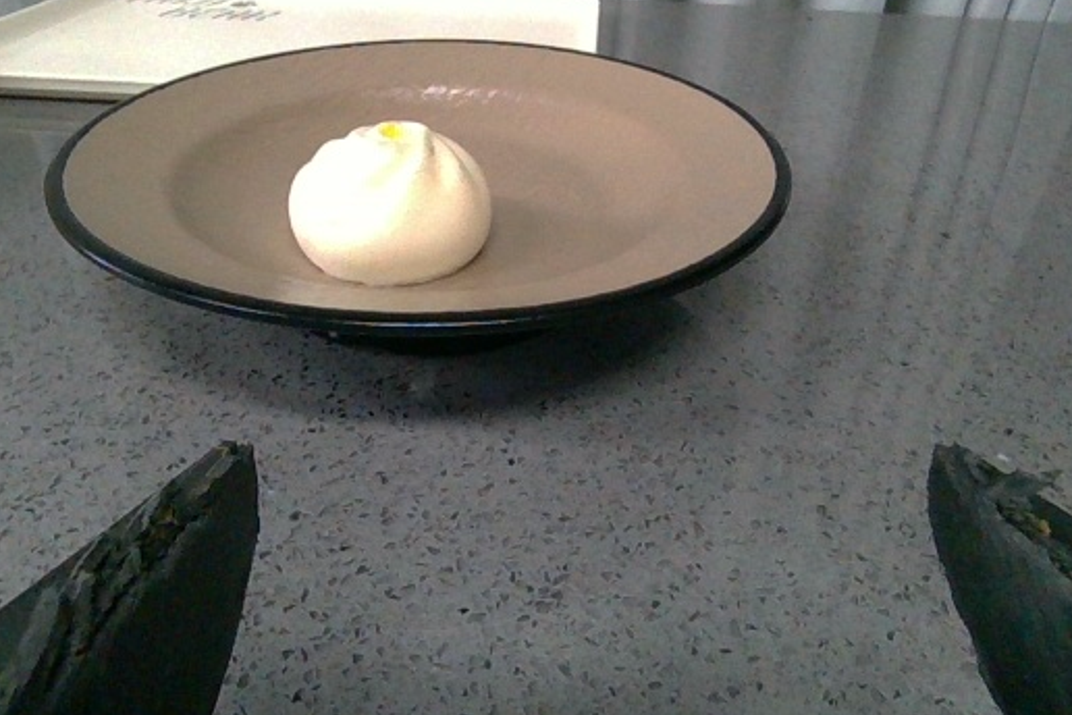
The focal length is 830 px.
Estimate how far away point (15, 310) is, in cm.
26.3
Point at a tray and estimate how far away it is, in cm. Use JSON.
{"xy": [94, 34], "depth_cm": 56.3}
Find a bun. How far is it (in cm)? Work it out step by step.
Pixel: (391, 204)
Opposite edges: (287, 203), (489, 203)
Apparent size = 489 - 287 = 202 px
True size ≈ 5.7 cm
Depth = focal length × true size / apparent size = 830 × 5.7 / 202 = 23.4 cm
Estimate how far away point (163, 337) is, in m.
0.249
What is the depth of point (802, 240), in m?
0.313
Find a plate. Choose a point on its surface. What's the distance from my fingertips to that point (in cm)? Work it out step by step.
Where the fingertips would meet: pixel (572, 468), depth ≈ 10.0 cm
Plate: pixel (632, 169), depth ≈ 29.1 cm
Forward = object depth - fingertip depth = 29.1 - 10.0 = 19.1 cm
Right of the fingertips ≈ 3.6 cm
Down from the fingertips ≈ -6.2 cm
Distance = √(forward² + right² + down²) = √(19.1² + 3.6² + (-6.2)²) = 20.4 cm
